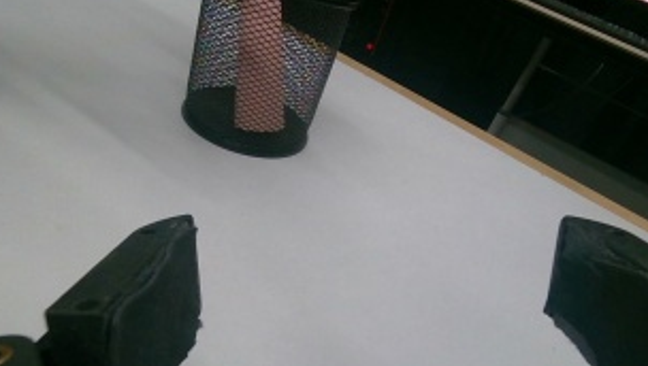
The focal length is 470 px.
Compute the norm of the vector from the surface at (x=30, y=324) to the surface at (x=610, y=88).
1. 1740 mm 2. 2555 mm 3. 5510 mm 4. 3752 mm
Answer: 1.
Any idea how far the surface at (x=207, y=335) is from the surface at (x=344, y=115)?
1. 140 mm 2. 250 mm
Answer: 2.
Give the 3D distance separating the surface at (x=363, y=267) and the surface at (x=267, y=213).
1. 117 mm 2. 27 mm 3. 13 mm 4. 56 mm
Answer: 4.
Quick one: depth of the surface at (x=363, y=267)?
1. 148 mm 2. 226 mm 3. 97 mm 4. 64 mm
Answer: 2.
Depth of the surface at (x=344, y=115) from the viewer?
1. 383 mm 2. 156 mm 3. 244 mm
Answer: 1.
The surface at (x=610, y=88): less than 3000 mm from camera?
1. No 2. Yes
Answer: 2.
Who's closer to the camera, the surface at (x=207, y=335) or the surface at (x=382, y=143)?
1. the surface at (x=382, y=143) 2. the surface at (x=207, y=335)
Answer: 2.
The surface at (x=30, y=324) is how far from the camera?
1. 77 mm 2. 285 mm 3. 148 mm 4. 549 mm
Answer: 3.
